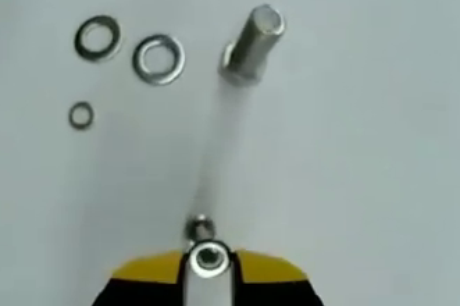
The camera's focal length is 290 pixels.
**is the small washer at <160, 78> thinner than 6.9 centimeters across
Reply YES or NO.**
YES

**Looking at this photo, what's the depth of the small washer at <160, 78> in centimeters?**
approximately 19.2 centimeters

